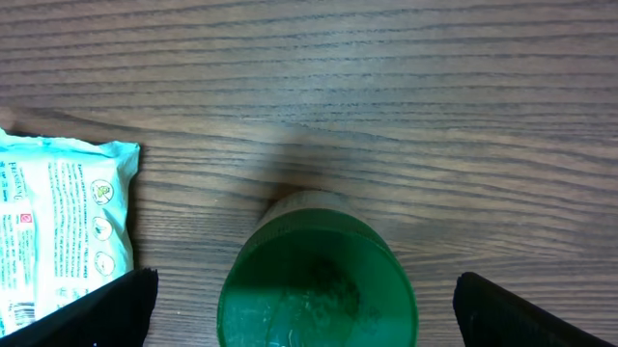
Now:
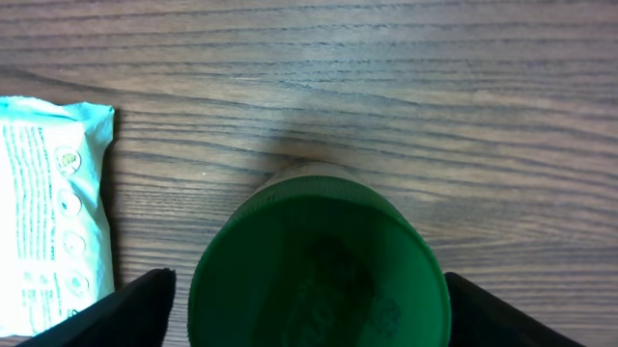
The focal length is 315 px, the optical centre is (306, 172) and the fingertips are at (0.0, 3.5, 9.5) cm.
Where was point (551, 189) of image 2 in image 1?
[514, 211]
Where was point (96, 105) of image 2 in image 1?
[125, 143]
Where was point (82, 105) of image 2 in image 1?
[113, 143]
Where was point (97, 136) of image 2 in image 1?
[125, 169]
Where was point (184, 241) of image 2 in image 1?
[198, 260]
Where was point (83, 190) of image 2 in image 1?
[114, 217]
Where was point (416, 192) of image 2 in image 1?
[400, 215]
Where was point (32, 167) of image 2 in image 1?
[70, 197]
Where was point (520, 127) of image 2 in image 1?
[486, 159]
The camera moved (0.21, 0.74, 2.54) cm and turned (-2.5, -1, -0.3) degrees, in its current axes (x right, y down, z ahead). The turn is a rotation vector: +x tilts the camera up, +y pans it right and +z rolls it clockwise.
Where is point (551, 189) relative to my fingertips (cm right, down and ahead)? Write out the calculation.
Same point in image 1: (514, 211)
Lens distortion: small
Without the rotation = (514, 211) rotated by (2.5, 1, 0.3) degrees = (521, 199)
Disparity in x = 521 − 551 = -30 px
Pixels from centre = 521 − 306 = 215 px
Depth = (focal length × move right − pixels from centre × move ahead) ÷ disparity = (315 × 0.21 − 215 × 2.54) ÷ (-30) = (66.15 − 546.1) ÷ (-30) = -479.95 ÷ (-30) = 16.0 cm
Right of the camera ≈ 12.7 cm
Down from the camera ≈ 0.9 cm
From the fingertips = (right, down, depth) − fingertips = (12.7, 0.9, 16.0) − (0.0, 3.5, 9.5) = (12.7, -2.6, 6.5) cm
Would closing now pinch that exact spot? no
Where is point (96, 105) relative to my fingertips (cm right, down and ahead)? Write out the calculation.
Same point in image 1: (125, 143)
Lens distortion: small
Without the rotation = (125, 143) rotated by (2.5, 1, 0.3) degrees = (132, 128)
Disparity in x = 132 − 96 = 36 px
Pixels from centre = 132 − 306 = -174 px
Depth = (focal length × move right − pixels from centre × move ahead) ÷ disparity = (315 × 0.21 − (-174) × 2.54) ÷ 36 = (66.15 − (-441.96)) ÷ 36 = 508.11 ÷ 36 = 14.1 cm
Right of the camera = (x − centre x) × depth ÷ focal length = (96 − 306) × 14.1 ÷ 315 = -9.4 cm
Down from the camera = (y − centre y) × depth ÷ focal length = (105 − 172) × 14.1 ÷ 315 = -3.0 cm
From the fingertips = (right, down, depth) − fingertips = (-9.4, -3.0, 14.1) − (0.0, 3.5, 9.5) = (-9.4, -6.5, 4.6) cm
Would closing now pinch that exact spot? no
